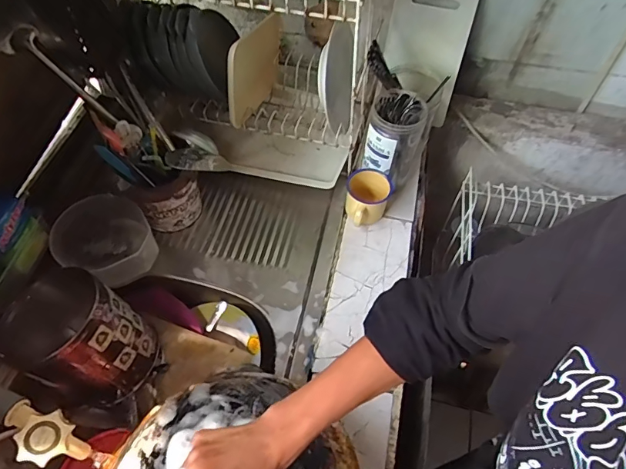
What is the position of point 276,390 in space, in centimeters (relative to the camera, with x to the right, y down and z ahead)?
(-4.5, 19.4, 54.2)

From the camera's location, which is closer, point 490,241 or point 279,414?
point 279,414

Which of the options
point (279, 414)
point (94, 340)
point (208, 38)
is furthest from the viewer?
point (208, 38)

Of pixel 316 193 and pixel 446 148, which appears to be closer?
pixel 316 193

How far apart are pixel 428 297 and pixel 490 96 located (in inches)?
28.48

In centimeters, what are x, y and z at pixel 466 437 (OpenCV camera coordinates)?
(44.5, 58.9, 125.9)

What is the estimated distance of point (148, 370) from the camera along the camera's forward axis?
662 millimetres

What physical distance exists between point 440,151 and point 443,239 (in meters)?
0.209

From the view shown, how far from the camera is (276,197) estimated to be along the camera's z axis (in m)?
0.845

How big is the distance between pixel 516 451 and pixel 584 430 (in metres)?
0.063

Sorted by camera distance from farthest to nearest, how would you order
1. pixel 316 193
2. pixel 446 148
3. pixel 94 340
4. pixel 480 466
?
pixel 446 148
pixel 316 193
pixel 94 340
pixel 480 466

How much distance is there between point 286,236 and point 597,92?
725 mm

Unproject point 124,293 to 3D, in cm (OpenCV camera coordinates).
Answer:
(-32.5, 10.2, 75.1)

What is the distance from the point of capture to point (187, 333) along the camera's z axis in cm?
71.0

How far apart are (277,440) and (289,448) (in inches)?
0.49

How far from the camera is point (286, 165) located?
0.844 m

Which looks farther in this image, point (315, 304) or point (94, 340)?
point (315, 304)

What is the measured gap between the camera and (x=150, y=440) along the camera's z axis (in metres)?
0.469

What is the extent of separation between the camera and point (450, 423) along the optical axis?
1.285 m

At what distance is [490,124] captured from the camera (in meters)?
0.919

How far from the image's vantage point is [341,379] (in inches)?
15.91

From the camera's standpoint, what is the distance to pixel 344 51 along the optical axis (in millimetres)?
799

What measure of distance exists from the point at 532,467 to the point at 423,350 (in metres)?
0.119
